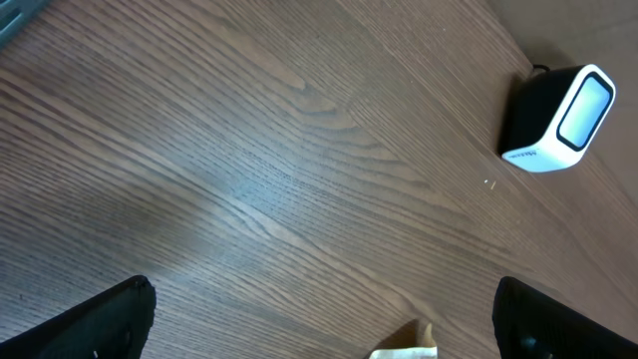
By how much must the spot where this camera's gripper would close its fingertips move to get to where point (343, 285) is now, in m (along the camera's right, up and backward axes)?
(0.023, -0.070, -0.223)

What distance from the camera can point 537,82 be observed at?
410 millimetres

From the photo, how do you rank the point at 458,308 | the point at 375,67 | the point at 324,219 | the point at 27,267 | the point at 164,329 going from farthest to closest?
the point at 458,308, the point at 375,67, the point at 324,219, the point at 164,329, the point at 27,267

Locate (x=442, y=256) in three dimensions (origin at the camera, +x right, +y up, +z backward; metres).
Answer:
(0.145, -0.091, -0.384)

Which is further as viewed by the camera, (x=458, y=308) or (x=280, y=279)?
(x=458, y=308)

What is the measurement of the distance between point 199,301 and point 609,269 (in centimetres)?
72.5

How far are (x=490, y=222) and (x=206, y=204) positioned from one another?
1.187ft

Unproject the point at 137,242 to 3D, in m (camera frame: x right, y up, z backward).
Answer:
(-0.133, -0.045, -0.234)

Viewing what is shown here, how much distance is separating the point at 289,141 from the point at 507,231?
0.345 m

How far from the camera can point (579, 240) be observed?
543 millimetres

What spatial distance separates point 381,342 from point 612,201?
1.840 feet

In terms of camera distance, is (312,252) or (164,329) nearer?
(164,329)

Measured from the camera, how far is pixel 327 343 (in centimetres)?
31.1

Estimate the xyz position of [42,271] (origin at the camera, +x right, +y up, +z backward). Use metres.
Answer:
(-0.181, -0.059, -0.208)

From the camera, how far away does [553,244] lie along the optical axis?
0.504 meters

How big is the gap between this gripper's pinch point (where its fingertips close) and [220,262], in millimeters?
188

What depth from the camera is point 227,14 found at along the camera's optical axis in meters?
0.262

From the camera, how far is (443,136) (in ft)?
1.253

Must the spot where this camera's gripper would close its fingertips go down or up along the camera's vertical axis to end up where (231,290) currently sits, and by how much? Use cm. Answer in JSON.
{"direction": "down", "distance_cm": 5.7}

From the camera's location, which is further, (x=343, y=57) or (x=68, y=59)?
(x=343, y=57)

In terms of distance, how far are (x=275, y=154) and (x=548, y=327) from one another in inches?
9.38

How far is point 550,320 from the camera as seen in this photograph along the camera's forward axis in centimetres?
7.0

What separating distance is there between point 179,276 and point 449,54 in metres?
0.371

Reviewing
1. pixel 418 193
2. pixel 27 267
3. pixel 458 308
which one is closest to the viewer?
pixel 27 267

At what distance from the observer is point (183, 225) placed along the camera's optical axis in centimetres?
24.9

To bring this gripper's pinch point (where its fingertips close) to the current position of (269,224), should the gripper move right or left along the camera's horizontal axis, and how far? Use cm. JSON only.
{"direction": "left", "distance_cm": 4.3}

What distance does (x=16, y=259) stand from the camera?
0.665 feet
